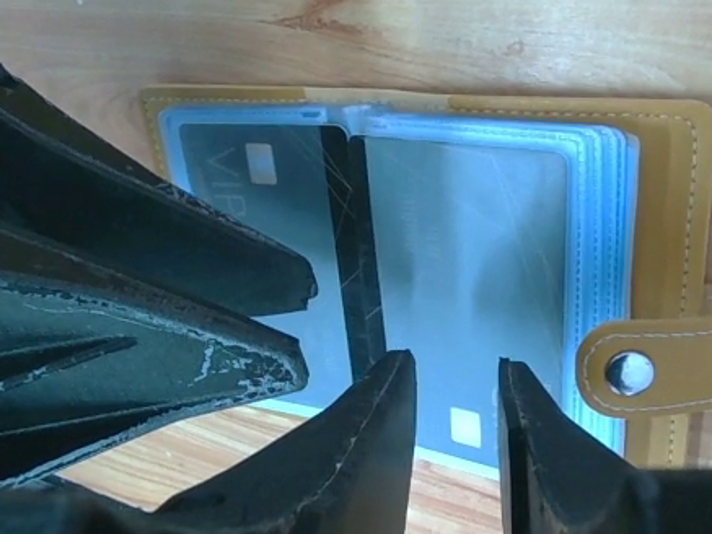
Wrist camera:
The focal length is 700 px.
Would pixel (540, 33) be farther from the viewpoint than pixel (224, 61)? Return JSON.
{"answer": false}
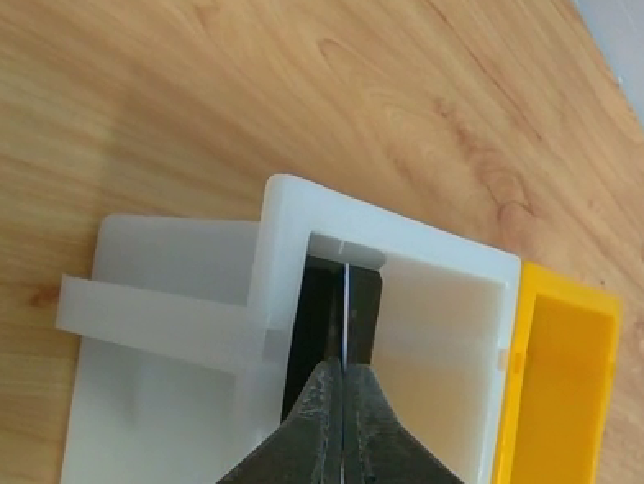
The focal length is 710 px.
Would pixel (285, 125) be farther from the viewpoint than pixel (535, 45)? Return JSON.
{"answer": false}
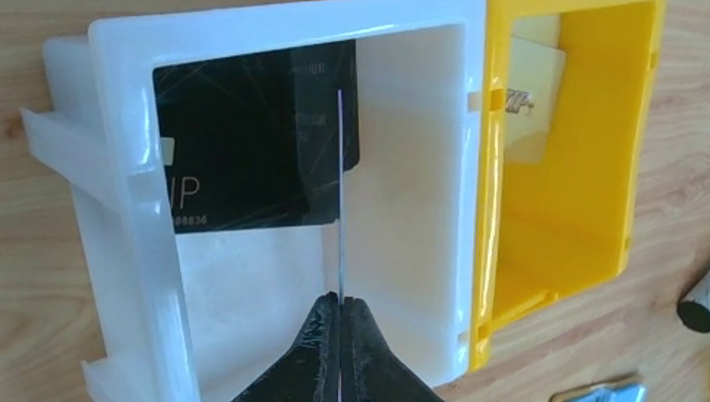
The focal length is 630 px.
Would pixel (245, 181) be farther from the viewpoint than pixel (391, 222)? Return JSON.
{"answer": false}
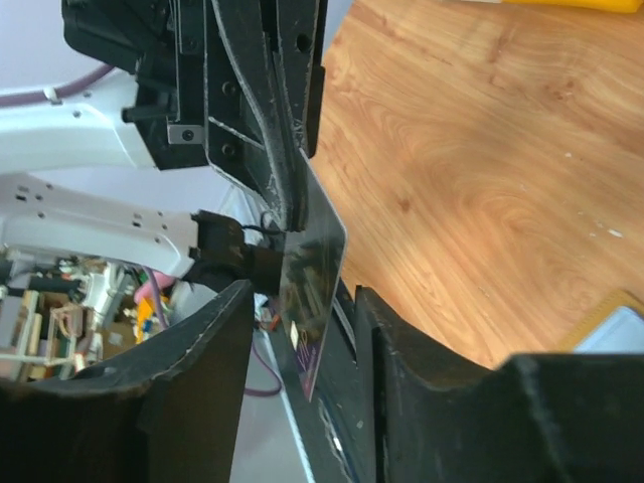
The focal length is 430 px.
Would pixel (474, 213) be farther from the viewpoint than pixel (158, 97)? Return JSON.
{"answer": true}
